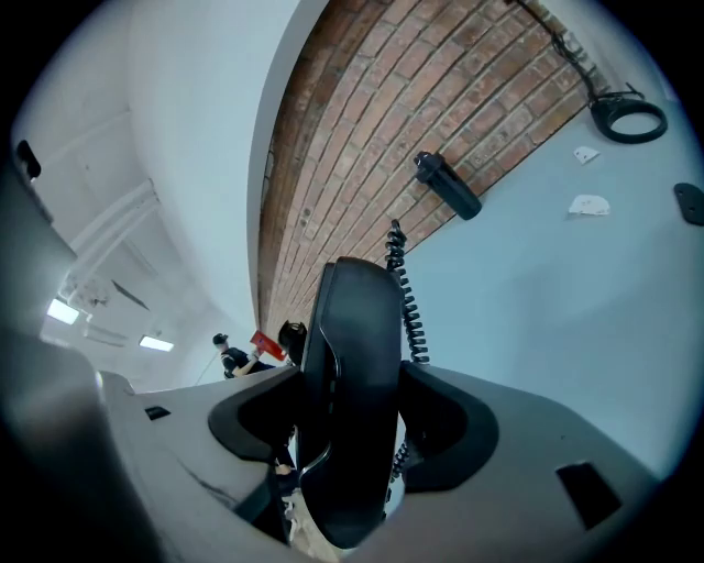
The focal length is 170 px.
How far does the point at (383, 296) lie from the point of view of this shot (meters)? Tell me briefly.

The camera is 0.109 m from the point at (383, 296).

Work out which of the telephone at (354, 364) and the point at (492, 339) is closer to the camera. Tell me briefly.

That would be the telephone at (354, 364).

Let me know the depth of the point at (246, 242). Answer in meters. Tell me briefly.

Close to 0.809 m.

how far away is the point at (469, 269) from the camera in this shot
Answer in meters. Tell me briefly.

0.301 m from the camera.

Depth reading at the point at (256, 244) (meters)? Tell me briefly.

Around 0.935 m.

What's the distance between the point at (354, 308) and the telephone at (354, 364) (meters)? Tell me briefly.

Around 0.036 m.

